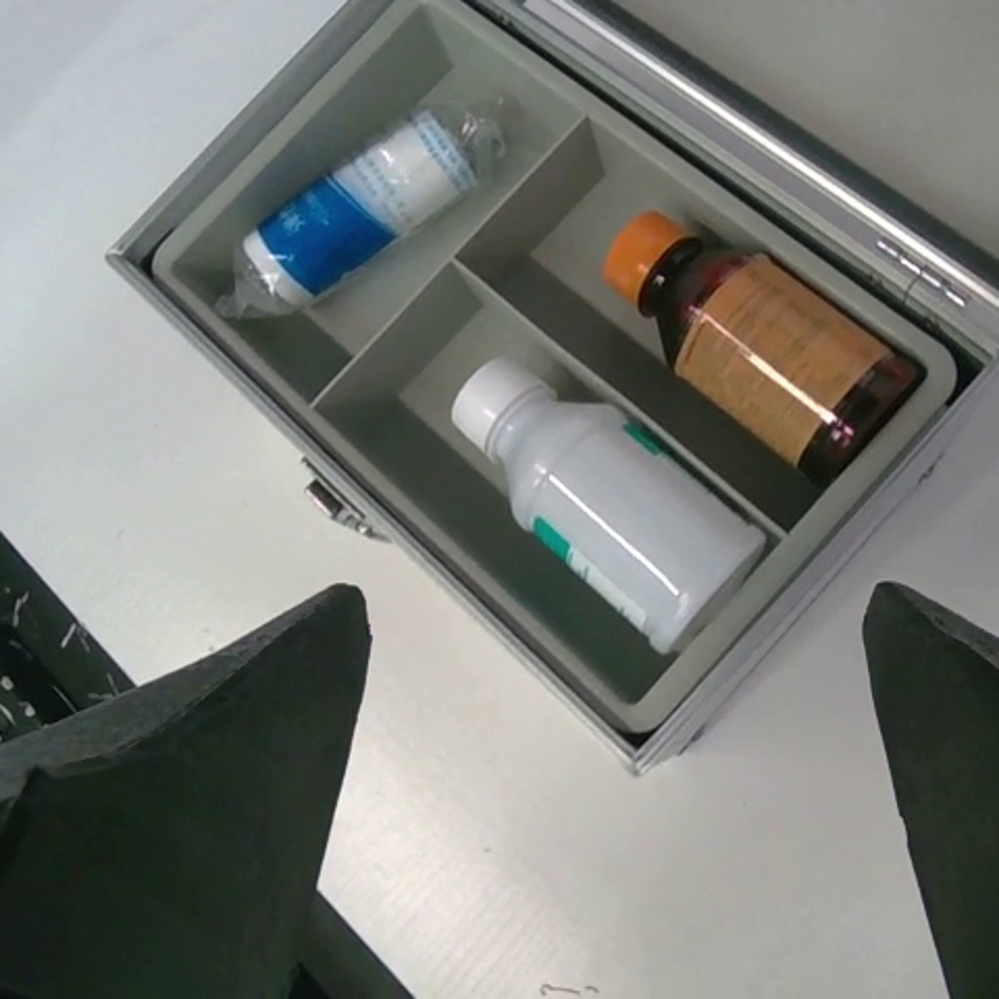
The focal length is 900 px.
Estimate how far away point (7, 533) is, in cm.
42.2
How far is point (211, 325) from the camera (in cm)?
30.3
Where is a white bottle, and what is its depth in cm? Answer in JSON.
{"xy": [619, 500], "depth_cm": 25.9}
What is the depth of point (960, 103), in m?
0.28
